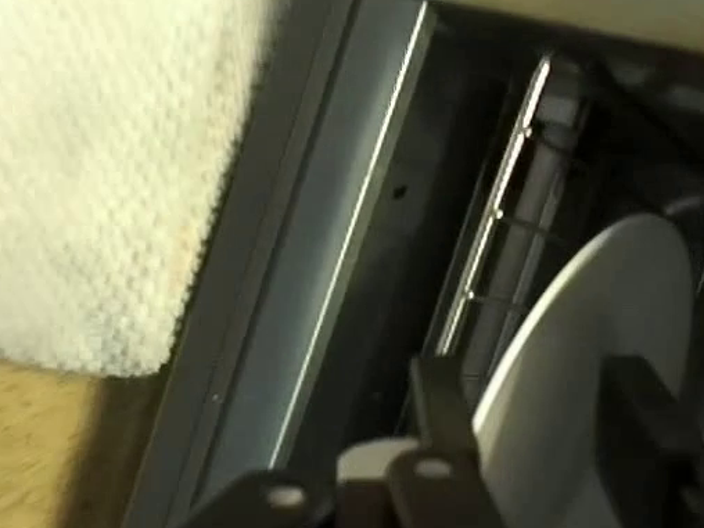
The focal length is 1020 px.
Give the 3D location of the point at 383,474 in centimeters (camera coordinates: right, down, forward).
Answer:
(0.4, 2.7, 12.8)

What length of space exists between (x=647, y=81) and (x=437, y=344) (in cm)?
13.8

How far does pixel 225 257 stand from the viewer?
294 mm

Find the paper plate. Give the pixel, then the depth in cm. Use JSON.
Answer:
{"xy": [559, 412], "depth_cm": 33.8}

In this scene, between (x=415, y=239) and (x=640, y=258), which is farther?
(x=415, y=239)

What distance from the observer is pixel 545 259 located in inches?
15.59

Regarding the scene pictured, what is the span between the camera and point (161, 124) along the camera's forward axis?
0.265 meters

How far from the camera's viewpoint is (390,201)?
0.362m

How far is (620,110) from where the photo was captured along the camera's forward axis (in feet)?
1.186

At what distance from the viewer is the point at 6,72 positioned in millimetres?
231

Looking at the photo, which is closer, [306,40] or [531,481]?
[306,40]

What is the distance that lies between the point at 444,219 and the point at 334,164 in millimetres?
89

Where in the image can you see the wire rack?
[489, 223]

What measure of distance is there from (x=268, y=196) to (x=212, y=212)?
2.2 centimetres

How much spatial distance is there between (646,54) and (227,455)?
0.561 ft

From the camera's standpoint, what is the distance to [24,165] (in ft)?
0.790

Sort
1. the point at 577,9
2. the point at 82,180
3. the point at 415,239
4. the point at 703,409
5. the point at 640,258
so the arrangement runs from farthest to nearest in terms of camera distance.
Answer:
the point at 703,409 > the point at 415,239 > the point at 640,258 > the point at 577,9 > the point at 82,180

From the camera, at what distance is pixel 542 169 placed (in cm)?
39.2

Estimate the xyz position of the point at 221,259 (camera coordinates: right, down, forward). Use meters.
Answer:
(-0.038, -0.001, 0.292)
